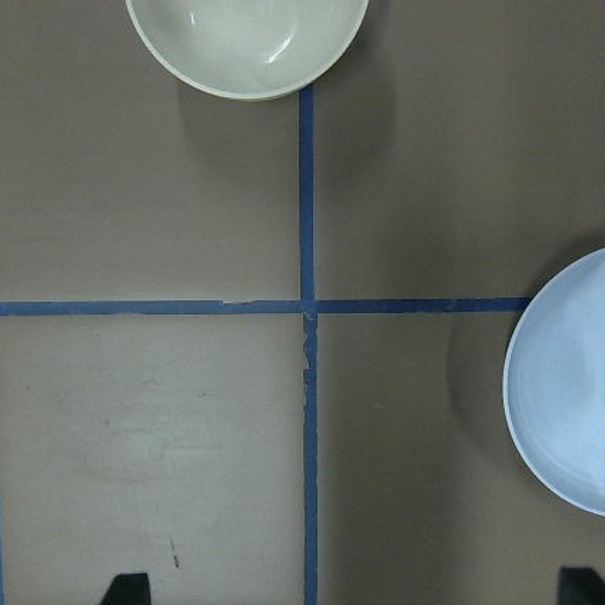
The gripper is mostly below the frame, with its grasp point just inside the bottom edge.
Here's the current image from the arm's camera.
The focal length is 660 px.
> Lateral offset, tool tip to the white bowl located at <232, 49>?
left: 61 mm
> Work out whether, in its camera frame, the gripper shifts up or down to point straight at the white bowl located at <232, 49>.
up
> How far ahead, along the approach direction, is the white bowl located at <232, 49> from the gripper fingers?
324 mm
